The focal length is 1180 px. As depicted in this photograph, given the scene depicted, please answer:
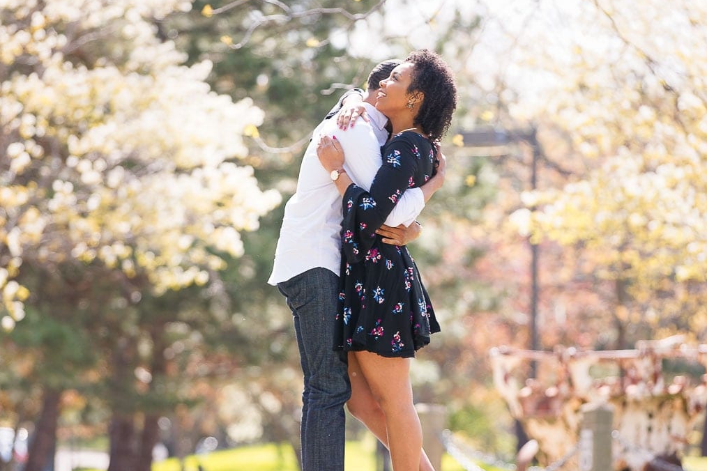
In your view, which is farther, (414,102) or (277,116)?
(277,116)

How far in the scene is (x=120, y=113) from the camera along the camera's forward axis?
1400 cm

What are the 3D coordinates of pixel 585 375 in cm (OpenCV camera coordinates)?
(266, 160, 1351)

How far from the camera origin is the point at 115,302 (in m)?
18.7

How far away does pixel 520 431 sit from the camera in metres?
24.9

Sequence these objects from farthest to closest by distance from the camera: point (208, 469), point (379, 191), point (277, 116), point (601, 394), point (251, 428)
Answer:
1. point (251, 428)
2. point (208, 469)
3. point (277, 116)
4. point (601, 394)
5. point (379, 191)

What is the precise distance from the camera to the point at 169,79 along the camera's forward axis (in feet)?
47.4

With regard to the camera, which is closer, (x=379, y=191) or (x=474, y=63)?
(x=379, y=191)

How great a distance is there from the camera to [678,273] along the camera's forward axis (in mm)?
14156

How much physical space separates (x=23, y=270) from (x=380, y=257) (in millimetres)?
14109

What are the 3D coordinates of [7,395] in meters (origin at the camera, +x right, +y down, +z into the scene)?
(-8.18, 3.78, 28.06)

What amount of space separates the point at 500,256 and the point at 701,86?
789 inches

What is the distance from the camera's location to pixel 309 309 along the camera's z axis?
197 inches

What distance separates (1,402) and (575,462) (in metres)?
21.3

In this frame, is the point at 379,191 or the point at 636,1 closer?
the point at 379,191

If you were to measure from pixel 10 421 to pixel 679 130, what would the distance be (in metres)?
36.5

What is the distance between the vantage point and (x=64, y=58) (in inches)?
652

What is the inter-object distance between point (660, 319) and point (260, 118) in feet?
53.0

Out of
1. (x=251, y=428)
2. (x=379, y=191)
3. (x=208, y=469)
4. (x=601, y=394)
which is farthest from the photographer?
(x=251, y=428)

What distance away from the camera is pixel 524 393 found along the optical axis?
14.3 metres

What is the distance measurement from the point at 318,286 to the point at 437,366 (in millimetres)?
20675

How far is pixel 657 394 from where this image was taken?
13539 mm

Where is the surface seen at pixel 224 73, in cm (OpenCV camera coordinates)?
(-206, -259, 1891)
